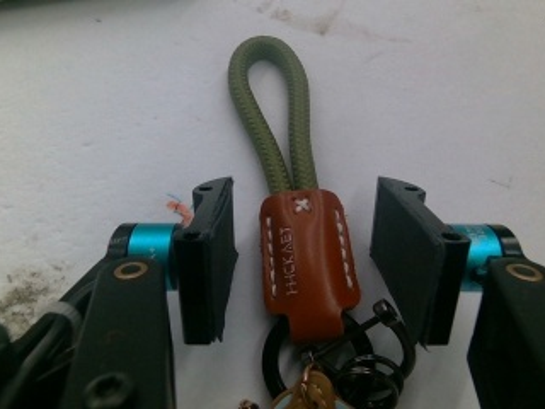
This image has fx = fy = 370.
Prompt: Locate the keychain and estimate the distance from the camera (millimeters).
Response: (307, 256), 98 mm

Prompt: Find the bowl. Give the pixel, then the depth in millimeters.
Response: There isn't a bowl in this view.

